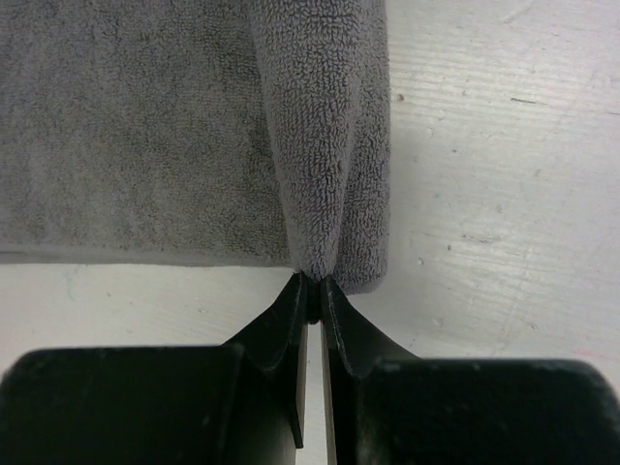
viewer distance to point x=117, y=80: 18.2 cm
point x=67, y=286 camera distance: 21.5 cm
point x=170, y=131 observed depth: 18.2 cm
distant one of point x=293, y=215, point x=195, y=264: Point x=195, y=264
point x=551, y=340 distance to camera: 17.5 cm
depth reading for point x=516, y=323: 17.6 cm
